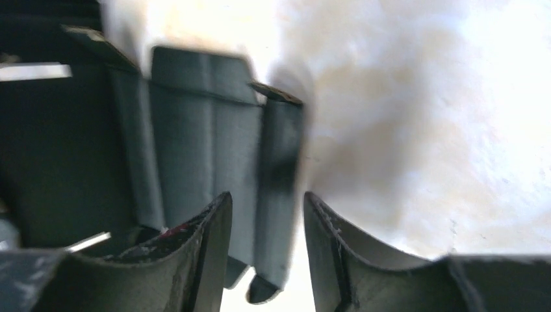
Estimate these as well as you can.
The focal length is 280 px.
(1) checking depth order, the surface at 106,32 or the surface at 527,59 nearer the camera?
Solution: the surface at 527,59
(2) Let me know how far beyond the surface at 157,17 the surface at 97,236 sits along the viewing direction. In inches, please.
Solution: approximately 2.0 inches
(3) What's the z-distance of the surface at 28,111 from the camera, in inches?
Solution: approximately 6.1 inches
